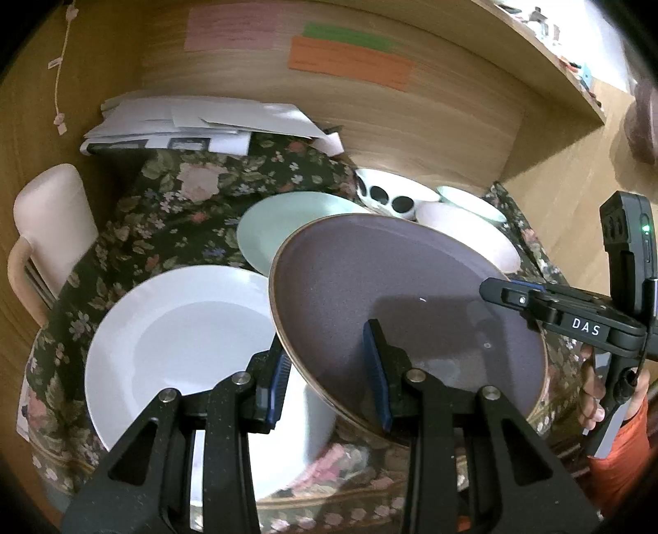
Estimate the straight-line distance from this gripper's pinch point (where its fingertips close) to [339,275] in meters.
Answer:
0.037

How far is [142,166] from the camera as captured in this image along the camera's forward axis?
22.0cm

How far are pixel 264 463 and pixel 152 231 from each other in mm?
287

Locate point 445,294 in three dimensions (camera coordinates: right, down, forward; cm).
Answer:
(8.6, 2.2, 17.1)

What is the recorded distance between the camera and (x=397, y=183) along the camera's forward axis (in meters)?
0.443

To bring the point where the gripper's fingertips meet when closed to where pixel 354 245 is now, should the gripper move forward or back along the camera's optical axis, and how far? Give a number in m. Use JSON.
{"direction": "forward", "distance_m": 0.044}

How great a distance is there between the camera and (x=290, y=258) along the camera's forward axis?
142 mm

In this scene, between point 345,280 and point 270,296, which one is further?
point 345,280

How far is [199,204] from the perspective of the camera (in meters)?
0.284

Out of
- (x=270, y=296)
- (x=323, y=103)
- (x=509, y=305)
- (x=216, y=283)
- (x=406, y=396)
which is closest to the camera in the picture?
(x=406, y=396)

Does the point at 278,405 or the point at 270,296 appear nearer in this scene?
the point at 278,405

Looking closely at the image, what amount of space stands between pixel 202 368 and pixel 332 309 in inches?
4.54

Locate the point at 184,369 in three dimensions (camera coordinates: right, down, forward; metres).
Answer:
(-0.110, 0.079, 0.157)

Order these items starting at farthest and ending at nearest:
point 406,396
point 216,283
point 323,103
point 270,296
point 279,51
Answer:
point 323,103 > point 279,51 > point 216,283 > point 270,296 > point 406,396

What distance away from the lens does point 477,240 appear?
0.337m

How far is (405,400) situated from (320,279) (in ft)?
0.289

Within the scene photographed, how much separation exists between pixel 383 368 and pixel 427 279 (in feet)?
0.366

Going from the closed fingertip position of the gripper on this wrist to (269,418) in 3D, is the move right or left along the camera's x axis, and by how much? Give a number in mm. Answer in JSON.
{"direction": "left", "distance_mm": 18}

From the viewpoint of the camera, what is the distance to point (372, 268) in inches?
6.60

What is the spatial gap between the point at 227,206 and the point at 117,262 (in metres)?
0.164

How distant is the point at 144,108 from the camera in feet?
0.665

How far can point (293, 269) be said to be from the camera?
0.138 meters

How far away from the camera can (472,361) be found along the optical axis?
0.427 ft

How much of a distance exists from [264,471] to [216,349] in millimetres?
101

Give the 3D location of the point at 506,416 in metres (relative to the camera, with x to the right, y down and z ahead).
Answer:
(0.054, 0.046, 0.051)

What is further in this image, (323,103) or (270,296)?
(323,103)

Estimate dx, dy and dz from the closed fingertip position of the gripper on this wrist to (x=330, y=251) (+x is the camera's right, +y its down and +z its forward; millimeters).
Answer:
(2, -43, 32)
